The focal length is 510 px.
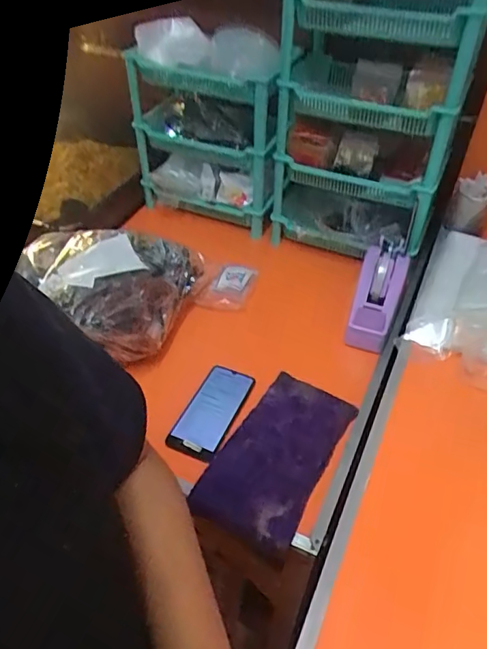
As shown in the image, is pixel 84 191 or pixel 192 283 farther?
pixel 84 191

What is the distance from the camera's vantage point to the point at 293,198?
1030mm

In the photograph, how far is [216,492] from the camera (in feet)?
2.269

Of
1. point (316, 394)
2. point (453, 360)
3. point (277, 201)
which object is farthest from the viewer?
point (277, 201)

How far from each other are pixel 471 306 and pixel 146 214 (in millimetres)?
766

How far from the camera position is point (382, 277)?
898mm

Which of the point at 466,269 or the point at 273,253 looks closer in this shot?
the point at 466,269

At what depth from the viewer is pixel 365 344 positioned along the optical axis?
33.95 inches

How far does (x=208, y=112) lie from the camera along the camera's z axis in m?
1.086

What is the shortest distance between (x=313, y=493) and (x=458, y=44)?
72.2 centimetres

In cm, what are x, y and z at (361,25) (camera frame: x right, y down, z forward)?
(17.4, -44.1, 75.2)

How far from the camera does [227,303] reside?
3.100 ft

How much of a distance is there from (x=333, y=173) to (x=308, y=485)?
0.576 meters

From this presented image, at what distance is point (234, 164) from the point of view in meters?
1.070

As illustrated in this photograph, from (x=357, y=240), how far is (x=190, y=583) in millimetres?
798

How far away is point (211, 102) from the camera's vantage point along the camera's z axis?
42.14 inches

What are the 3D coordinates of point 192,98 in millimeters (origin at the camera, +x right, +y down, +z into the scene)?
(-110, -483, 1090)

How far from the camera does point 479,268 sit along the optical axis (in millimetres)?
798

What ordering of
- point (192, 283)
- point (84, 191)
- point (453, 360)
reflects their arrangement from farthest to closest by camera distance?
1. point (84, 191)
2. point (192, 283)
3. point (453, 360)

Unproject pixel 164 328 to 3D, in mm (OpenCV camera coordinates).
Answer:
(-132, 6, 848)

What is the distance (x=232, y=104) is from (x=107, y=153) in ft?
1.161

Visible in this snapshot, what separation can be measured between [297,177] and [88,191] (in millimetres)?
488
